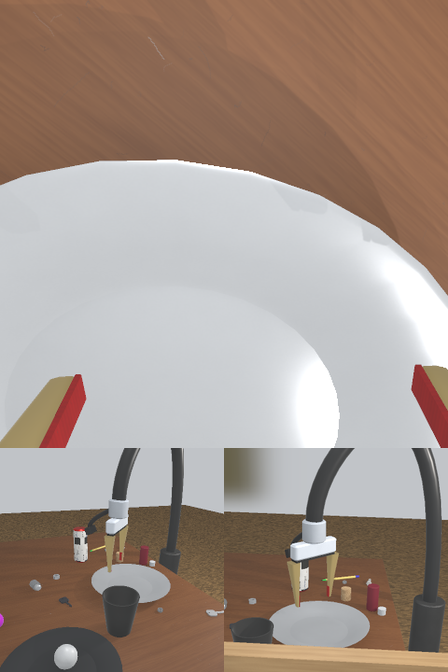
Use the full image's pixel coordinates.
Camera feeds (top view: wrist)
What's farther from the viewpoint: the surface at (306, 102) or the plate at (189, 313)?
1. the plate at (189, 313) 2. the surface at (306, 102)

1.

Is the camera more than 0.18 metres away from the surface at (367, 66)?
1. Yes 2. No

2.

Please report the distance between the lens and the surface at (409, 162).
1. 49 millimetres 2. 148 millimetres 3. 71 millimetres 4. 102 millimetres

2.

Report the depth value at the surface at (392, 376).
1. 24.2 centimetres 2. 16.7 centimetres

2.

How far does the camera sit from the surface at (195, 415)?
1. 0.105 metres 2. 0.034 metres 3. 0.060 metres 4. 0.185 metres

4.

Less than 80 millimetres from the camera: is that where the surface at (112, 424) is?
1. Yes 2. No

2.

